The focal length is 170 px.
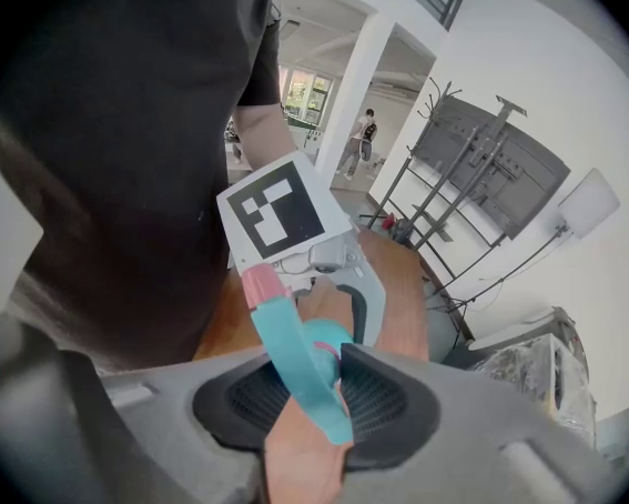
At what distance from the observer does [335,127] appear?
1623mm

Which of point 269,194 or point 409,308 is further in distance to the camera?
point 409,308

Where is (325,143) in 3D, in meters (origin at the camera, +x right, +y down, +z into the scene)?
(0.128, -1.308, 1.833)

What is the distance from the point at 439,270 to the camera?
4.797ft

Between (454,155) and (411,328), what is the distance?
139.1cm

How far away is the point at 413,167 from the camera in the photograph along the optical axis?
152.0 centimetres

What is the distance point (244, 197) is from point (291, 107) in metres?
5.605

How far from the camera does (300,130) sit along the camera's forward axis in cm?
372.5

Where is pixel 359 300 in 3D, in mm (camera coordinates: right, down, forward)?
(43, 46, 152)

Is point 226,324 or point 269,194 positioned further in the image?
point 226,324

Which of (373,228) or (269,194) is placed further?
(373,228)

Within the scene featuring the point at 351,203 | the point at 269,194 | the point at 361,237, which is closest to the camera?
the point at 269,194

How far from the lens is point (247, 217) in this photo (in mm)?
108

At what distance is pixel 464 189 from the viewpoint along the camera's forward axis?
93.6 centimetres

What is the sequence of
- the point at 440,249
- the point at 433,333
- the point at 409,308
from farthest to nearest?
the point at 440,249
the point at 433,333
the point at 409,308

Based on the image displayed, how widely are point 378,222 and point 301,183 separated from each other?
7.313ft

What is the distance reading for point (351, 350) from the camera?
0.093 metres

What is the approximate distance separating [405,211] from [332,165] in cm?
105.3

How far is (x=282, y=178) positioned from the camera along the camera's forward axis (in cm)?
9.9

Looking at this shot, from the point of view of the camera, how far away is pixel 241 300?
35.7 cm

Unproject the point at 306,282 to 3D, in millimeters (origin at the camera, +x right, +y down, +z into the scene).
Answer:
(-7, 28, 154)

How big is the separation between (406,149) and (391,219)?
909 mm

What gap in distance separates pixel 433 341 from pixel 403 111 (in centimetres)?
433.1
